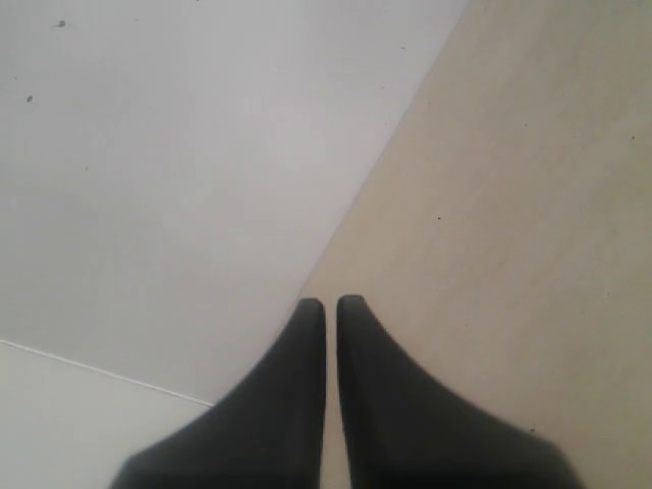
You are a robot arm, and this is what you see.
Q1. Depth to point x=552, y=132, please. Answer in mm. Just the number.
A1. 402

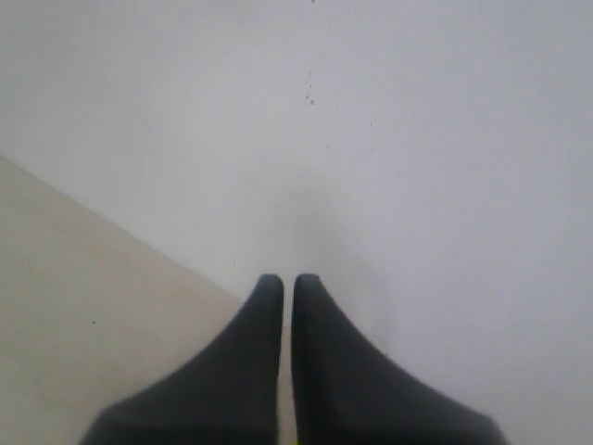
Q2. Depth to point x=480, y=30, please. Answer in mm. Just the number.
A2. 647

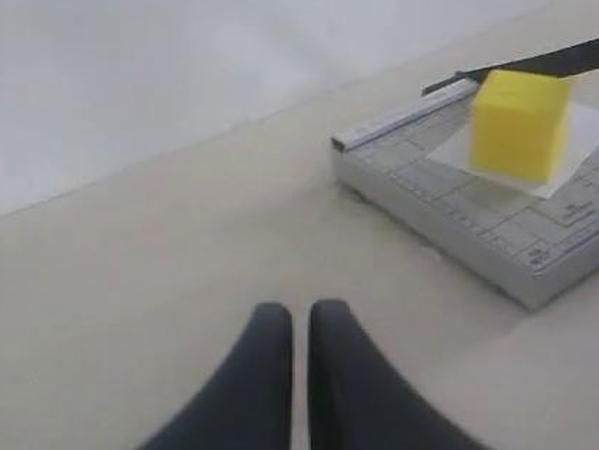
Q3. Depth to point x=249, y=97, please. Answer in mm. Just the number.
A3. 734

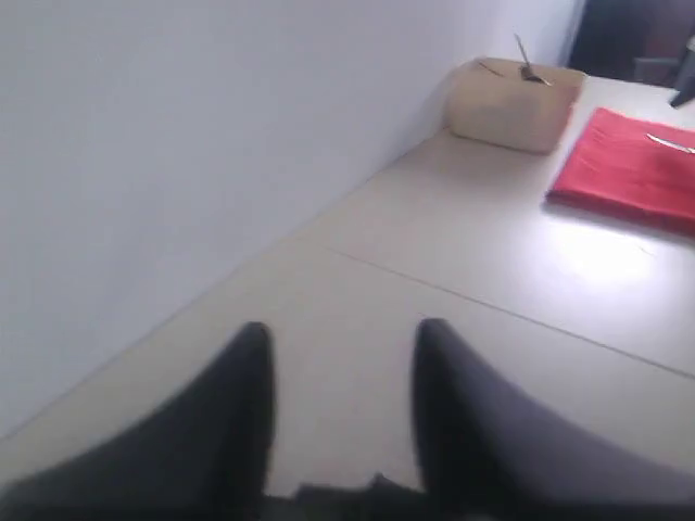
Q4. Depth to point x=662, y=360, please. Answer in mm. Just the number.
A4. 512

